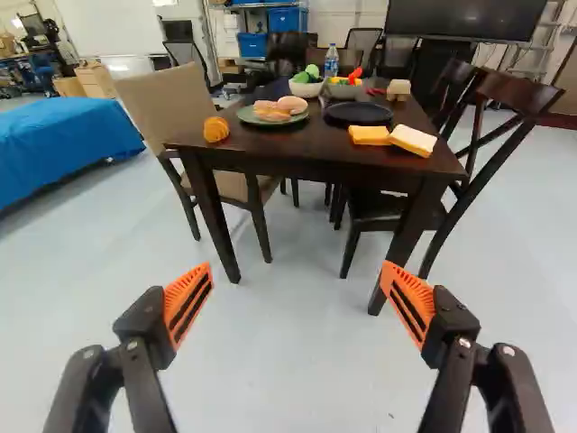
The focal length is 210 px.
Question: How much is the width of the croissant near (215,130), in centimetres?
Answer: 6.9

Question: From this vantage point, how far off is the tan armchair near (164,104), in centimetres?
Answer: 87.1

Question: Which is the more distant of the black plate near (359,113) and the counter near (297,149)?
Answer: black plate

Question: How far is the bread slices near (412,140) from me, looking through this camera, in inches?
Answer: 21.3

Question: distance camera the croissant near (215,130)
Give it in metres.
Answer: 0.574

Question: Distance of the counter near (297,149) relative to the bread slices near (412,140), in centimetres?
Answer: 29.1

